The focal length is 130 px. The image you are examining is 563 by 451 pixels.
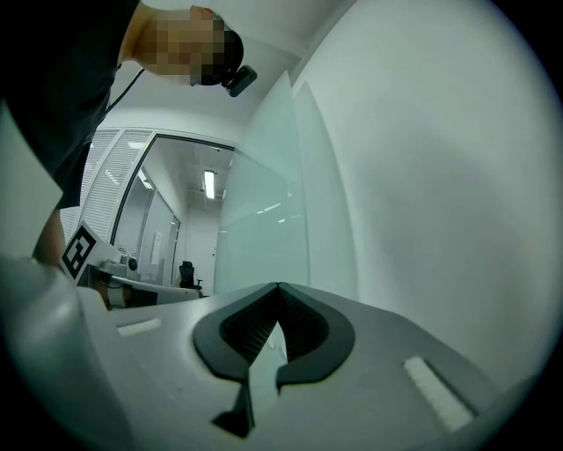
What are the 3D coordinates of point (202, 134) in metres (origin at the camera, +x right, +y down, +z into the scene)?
(-0.728, -0.813, 0.979)

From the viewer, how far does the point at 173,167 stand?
7.391ft

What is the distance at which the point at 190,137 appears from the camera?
0.922m

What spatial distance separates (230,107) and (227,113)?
156 mm

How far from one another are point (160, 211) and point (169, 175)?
0.767 metres

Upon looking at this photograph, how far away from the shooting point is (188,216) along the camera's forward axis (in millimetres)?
3560

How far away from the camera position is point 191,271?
293.0cm

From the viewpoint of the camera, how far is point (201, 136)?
965 mm

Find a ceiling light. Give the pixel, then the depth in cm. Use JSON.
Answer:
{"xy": [208, 183], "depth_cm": 254.2}

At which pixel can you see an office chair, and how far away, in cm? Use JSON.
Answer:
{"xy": [186, 273], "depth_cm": 281.4}

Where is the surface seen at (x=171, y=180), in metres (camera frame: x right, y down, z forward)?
(-2.343, -0.905, 2.254)

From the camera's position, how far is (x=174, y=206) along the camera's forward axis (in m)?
2.660

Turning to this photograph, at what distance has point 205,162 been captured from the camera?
2734mm

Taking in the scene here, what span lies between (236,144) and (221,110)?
59.8 cm

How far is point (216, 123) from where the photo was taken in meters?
1.077
